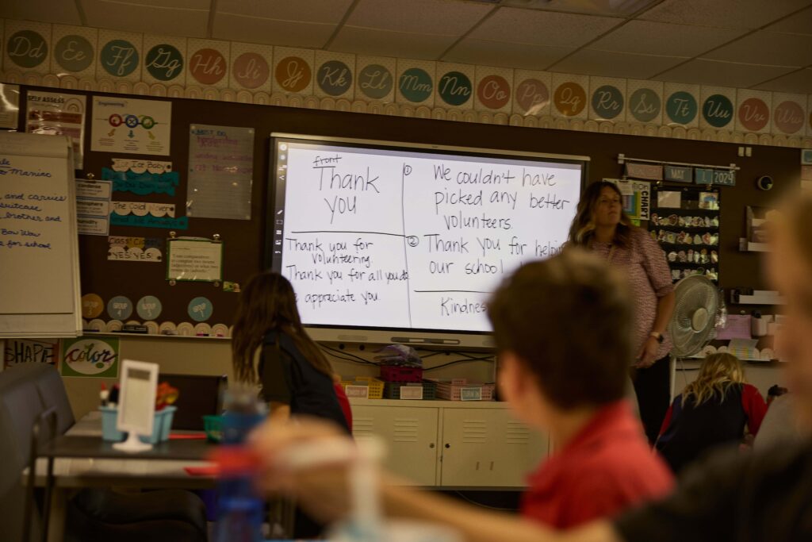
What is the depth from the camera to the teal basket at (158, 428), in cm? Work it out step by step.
Edges: (101, 425), (172, 425)
Real size parallel to the image plane ~ 20.8 cm
Size in the image = 172 - 101 = 71 px
Focal length ~ 910 px
Depth = focal length * real size / size in the image = 910 * 20.8 / 71 = 266.6 cm
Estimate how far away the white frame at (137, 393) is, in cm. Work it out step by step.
Edges: (140, 361), (134, 435)
Real size parallel to the image plane ~ 21.5 cm
Size in the image = sqrt((140 - 134)**2 + (435 - 361)**2) = 74 px
Depth = focal length * real size / size in the image = 910 * 21.5 / 74 = 264.4 cm
